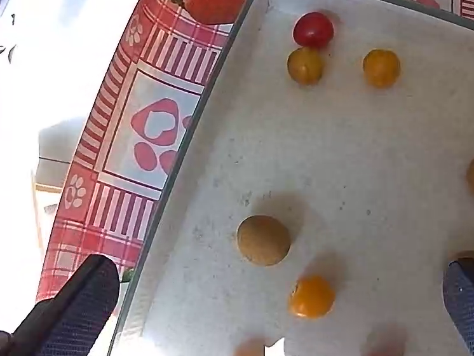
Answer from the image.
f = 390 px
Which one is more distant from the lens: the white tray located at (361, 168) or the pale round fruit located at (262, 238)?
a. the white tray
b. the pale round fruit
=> a.
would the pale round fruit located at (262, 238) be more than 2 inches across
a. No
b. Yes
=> a.
